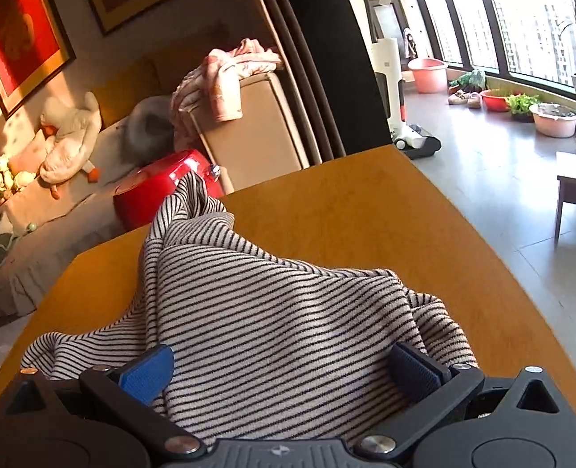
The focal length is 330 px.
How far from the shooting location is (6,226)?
5.192 feet

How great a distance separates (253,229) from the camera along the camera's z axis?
32.8 centimetres

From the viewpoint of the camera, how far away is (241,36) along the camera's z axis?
4.656 ft

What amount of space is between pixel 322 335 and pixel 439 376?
0.056 m

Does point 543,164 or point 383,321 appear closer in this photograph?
point 383,321

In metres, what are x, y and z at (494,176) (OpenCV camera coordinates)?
(0.942, -0.288, 1.299)

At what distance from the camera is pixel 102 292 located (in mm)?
334

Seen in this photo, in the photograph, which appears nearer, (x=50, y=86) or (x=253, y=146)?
(x=253, y=146)

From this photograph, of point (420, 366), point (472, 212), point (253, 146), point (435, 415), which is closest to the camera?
point (435, 415)

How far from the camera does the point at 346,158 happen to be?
1.361 ft

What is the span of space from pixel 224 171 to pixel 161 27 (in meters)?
1.139

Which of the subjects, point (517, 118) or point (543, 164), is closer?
point (543, 164)

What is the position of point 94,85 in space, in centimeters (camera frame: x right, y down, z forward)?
(-105.5, -85.4, 148.3)

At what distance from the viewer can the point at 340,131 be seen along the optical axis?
1207 millimetres

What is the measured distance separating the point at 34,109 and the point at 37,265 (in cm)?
118.1

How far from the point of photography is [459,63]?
283.8 centimetres

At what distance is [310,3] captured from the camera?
3.342 ft

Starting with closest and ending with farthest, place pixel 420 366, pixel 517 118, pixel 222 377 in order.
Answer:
1. pixel 420 366
2. pixel 222 377
3. pixel 517 118

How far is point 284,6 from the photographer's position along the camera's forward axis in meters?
0.871

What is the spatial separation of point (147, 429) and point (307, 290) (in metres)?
0.102

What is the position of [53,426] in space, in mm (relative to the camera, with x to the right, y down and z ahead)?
(-50, 39, 48)

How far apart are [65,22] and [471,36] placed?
324.3 centimetres

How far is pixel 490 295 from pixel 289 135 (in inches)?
30.61
